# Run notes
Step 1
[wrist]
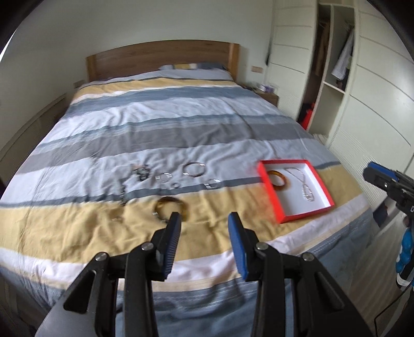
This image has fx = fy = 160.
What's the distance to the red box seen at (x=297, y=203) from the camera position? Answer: 16.2 inches, roughly.
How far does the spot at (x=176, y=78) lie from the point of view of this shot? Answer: It's 52.9 inches away.
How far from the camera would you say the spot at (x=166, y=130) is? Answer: Roughly 25.1 inches from the viewpoint.
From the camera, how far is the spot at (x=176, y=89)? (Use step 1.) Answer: The depth is 45.1 inches.
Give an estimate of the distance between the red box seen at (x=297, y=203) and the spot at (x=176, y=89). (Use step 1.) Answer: About 46.6 inches apart.
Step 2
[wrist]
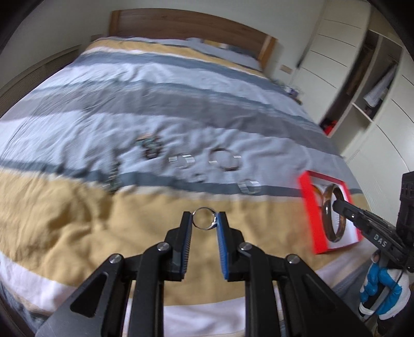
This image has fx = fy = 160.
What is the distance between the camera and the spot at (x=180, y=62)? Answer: It's 31.8 inches away.
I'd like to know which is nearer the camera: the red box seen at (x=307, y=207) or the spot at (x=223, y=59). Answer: the red box seen at (x=307, y=207)
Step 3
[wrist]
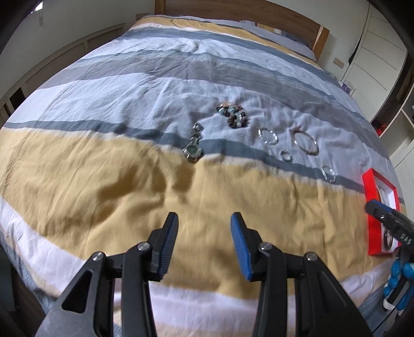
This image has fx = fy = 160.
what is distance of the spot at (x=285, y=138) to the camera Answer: Maybe 10.3 inches.
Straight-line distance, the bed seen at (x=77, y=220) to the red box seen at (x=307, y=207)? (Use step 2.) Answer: Just about 17.5 inches.
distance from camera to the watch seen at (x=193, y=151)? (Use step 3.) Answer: 8.5 inches.
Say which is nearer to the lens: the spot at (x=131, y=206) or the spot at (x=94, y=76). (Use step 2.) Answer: It looks like the spot at (x=131, y=206) is nearer.
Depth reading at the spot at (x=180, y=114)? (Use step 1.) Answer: Roughly 30.2 inches.
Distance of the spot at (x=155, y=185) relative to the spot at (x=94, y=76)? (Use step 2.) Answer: Looks like 25.3 inches.
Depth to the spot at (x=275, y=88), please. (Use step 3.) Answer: It's 14.5 inches away.
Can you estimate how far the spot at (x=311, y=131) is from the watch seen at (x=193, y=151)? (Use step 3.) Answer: Close to 10.9 inches.
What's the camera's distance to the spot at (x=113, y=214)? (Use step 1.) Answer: Roughly 13.2 inches.
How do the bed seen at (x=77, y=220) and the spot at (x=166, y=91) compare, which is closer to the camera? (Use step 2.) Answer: Looks like the bed seen at (x=77, y=220).
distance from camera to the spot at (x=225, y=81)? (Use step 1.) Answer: It's about 55.7 inches away.
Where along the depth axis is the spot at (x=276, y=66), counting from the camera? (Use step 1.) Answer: The depth is 61.5 inches.
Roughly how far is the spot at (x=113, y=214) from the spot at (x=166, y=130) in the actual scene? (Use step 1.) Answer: Roughly 16.4 inches.
